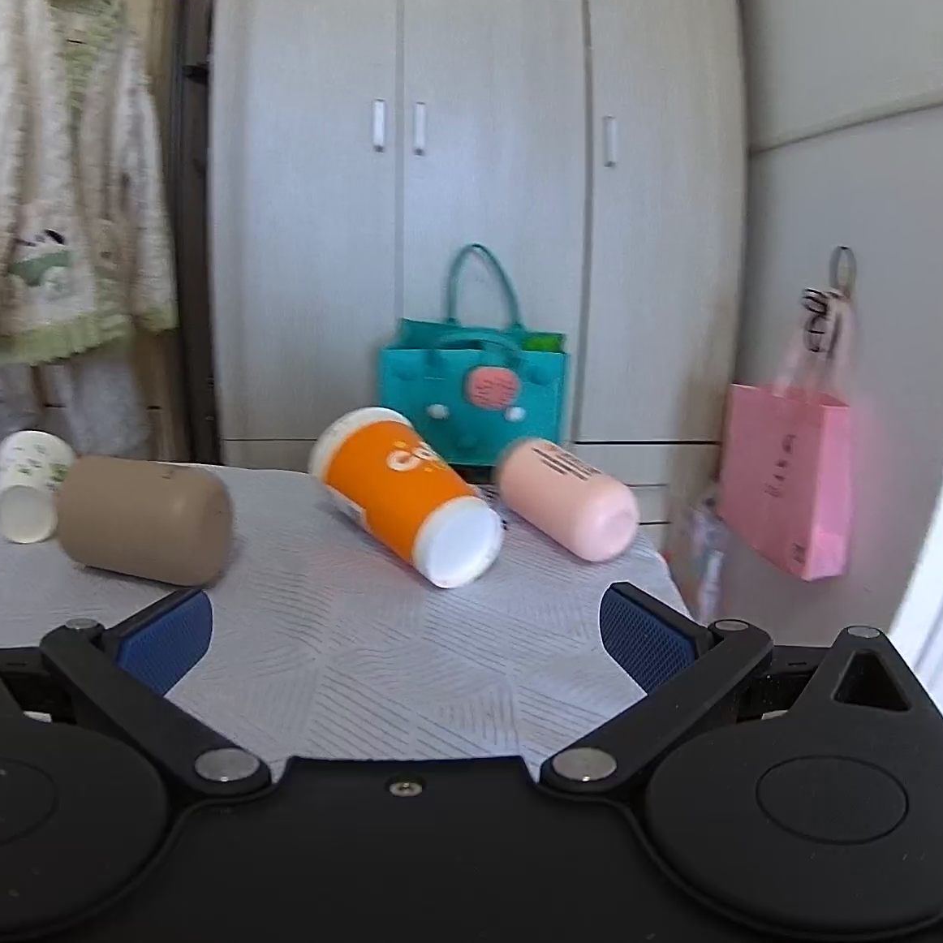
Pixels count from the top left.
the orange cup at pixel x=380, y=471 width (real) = 7 cm
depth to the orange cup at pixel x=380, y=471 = 40 cm
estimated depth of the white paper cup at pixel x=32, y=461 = 41 cm
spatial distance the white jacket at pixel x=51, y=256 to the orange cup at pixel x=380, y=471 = 66 cm
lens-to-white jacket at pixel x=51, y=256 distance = 73 cm
